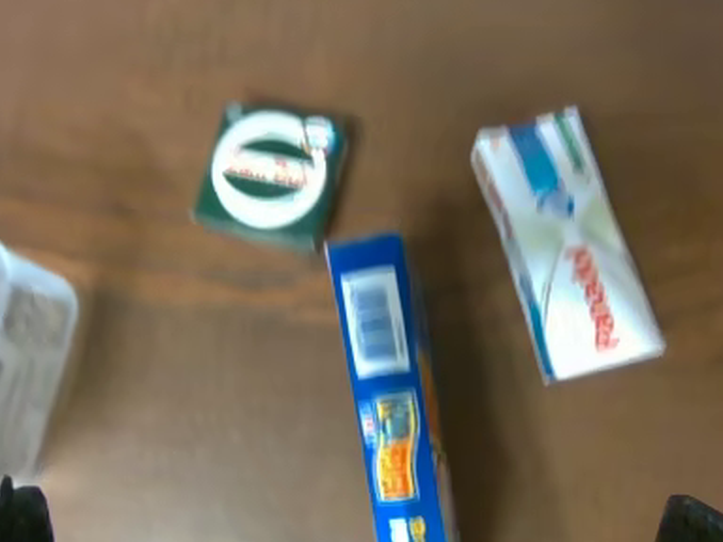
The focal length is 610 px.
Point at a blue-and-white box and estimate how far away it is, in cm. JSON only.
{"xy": [396, 433], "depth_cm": 20.1}
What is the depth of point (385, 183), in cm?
31.8
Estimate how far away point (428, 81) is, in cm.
32.5
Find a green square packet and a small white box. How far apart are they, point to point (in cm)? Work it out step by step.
Green square packet: at (268, 170), depth ≈ 30.3 cm
Small white box: at (569, 247), depth ≈ 27.6 cm
Gap in the image plane ≈ 14.6 cm
Depth gap = 30.3 − 27.6 = 2.7 cm
Straight-line distance = √(gap in the image plane² + depth gap²) = √(14.6² + 2.7²) = 14.8 cm
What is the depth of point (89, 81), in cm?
34.4
